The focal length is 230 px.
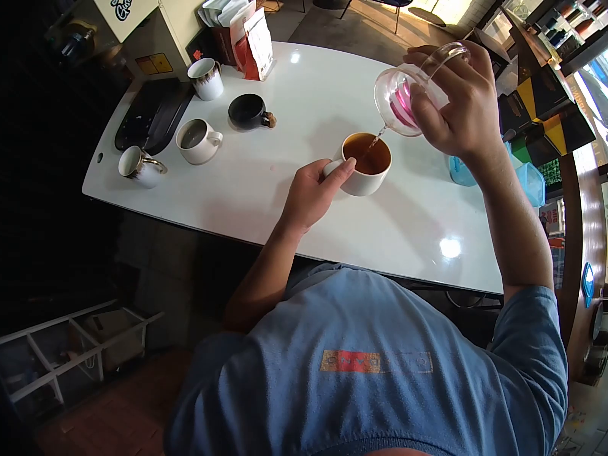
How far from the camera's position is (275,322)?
251mm

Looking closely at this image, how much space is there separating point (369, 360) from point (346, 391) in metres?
0.040

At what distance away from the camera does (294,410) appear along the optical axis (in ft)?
0.462

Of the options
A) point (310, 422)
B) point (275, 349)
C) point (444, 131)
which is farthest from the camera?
point (275, 349)

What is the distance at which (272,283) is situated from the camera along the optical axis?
1.137 ft

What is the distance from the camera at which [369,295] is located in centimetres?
30.7

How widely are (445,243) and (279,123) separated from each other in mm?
478

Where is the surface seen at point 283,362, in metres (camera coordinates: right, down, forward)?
(-0.021, 0.122, 0.188)

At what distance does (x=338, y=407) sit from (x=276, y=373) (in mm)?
63

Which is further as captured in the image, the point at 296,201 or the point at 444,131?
the point at 296,201

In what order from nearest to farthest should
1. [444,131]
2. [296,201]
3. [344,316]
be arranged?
[444,131] → [344,316] → [296,201]

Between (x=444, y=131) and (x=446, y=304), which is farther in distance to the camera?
(x=446, y=304)

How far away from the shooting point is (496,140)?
158 millimetres

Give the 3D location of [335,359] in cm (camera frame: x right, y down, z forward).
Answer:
(2.7, 11.9, 18.7)

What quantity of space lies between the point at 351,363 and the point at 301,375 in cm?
4.5

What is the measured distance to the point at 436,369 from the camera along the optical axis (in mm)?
158

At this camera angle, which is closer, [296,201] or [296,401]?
[296,401]

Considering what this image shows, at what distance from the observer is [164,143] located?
0.481 meters

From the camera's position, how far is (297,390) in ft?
0.519

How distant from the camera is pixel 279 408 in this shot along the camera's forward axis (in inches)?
5.62

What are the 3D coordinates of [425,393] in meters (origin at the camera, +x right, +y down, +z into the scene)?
(0.098, 0.139, 0.139)

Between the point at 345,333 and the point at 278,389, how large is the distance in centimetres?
9.4

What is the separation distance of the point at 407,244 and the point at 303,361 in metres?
0.378
